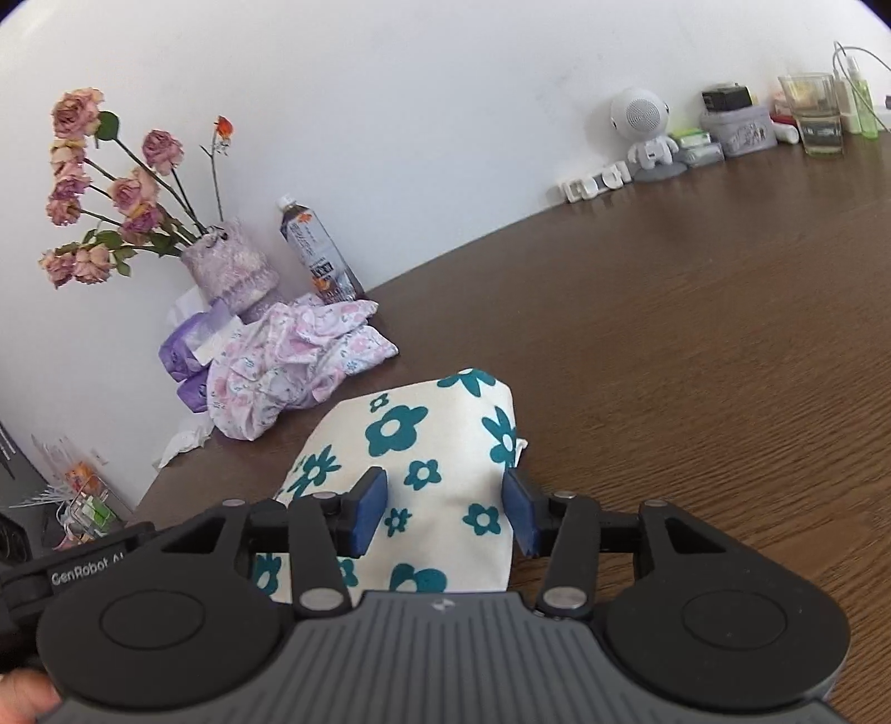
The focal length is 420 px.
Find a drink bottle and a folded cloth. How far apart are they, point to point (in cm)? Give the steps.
Drink bottle: at (321, 251), depth ≈ 61.6 cm
Folded cloth: at (424, 463), depth ≈ 14.7 cm
Offset across the image ≈ 29.6 cm
Depth offset = 61.6 − 14.7 = 46.9 cm
Straight-line distance = √(offset across the image² + depth offset²) = √(29.6² + 46.9²) = 55.5 cm
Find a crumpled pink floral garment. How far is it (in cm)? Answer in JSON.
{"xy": [295, 362], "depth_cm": 40.3}
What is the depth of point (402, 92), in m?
0.51
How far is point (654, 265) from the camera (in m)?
0.31
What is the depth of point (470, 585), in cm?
11.8
